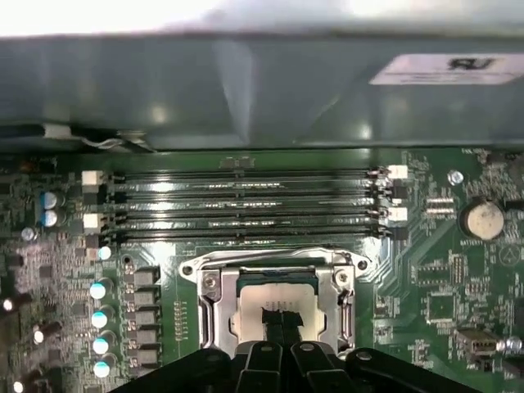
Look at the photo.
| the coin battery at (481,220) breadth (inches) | 0.9 |
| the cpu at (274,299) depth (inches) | 6.7 |
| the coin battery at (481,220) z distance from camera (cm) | 17.4 |
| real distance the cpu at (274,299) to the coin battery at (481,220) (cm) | 12.0 |
